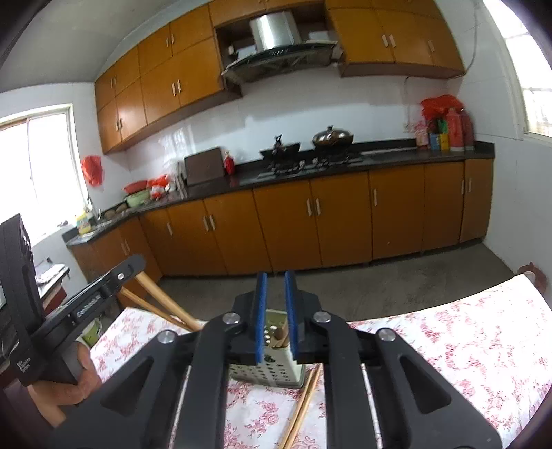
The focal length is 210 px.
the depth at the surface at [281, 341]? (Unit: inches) 8.4 in
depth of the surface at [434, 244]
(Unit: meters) 1.261 m
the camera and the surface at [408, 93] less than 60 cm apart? no
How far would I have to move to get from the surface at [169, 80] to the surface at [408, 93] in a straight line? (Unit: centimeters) 204.7 cm
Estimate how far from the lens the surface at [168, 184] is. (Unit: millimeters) 1967 mm
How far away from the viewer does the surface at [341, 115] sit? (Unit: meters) 1.542 m
